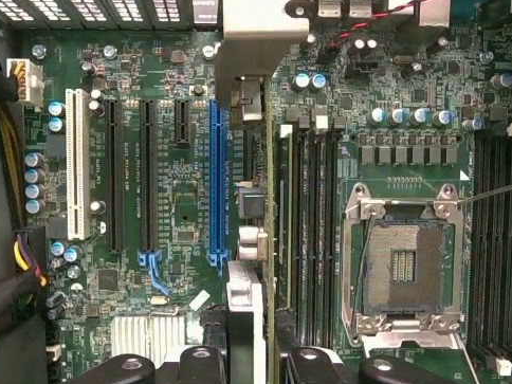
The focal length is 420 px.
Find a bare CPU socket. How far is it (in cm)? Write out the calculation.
Location: (408, 268)
Endpoints: (403, 200), (403, 330)
Size in pixels = 330 − 200 = 130 px
Actual size ≈ 8.0 cm
Depth = focal length × actual size ÷ size in pixels = 420 × 8.0 ÷ 130 = 25.8 cm
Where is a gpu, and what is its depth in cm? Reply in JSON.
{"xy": [244, 309], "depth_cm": 13.3}
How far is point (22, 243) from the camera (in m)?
0.222
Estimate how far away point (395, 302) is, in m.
0.258
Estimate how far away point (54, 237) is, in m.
0.246
